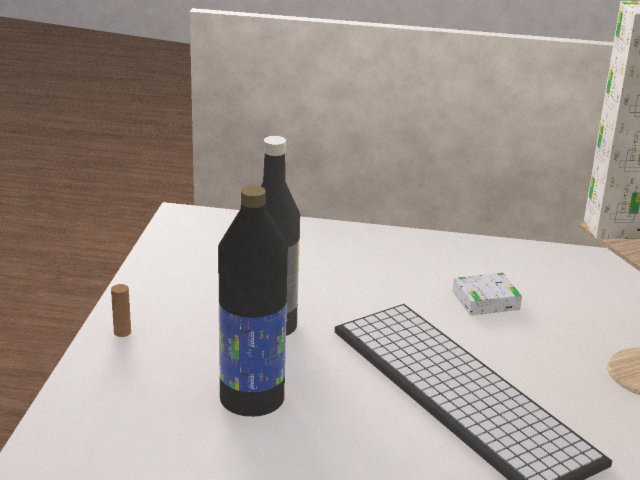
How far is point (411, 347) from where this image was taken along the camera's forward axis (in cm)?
157.7

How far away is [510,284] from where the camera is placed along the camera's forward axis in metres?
1.726

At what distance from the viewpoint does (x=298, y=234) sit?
1.564 meters

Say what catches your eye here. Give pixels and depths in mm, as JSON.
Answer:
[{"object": "keyboard", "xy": [471, 398], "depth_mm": 1474}, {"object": "box", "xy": [486, 294], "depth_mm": 1697}]

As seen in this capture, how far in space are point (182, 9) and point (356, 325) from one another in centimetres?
417.3

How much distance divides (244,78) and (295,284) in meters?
0.669

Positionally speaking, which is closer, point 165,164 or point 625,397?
point 625,397

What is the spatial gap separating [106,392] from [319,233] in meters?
0.559

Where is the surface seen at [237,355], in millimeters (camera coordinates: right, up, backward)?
(-106, -149, -1408)

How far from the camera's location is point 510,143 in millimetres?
2111

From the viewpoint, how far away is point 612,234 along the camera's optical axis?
144.9cm

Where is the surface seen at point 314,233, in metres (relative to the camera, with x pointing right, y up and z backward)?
(-0.010, 0.011, -1.911)

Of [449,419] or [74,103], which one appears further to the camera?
[74,103]

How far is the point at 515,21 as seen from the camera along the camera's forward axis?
16.423 ft

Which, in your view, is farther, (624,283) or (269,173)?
(624,283)

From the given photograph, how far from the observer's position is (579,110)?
6.755 feet

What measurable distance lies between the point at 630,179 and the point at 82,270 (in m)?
2.440

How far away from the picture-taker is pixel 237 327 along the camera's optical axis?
1.387m
